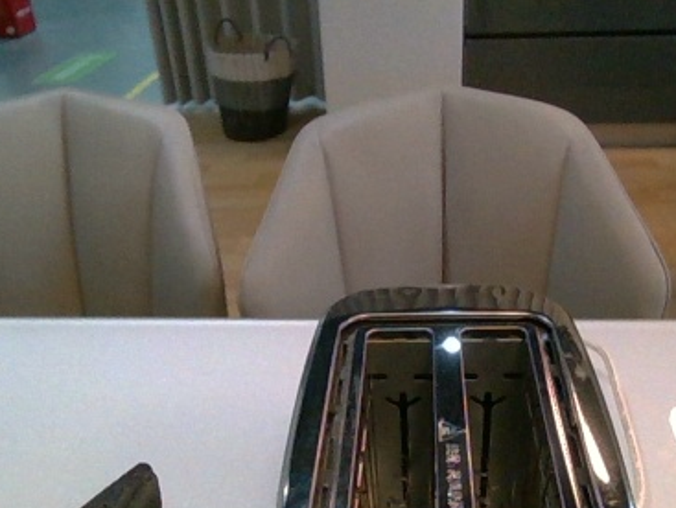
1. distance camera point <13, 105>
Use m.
That's 0.983 metres.
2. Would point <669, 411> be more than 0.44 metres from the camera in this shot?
yep
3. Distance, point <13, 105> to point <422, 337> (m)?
About 0.769 metres apart.
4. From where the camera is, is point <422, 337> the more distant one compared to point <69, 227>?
nope
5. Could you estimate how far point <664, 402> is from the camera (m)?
It's 0.629 metres away.
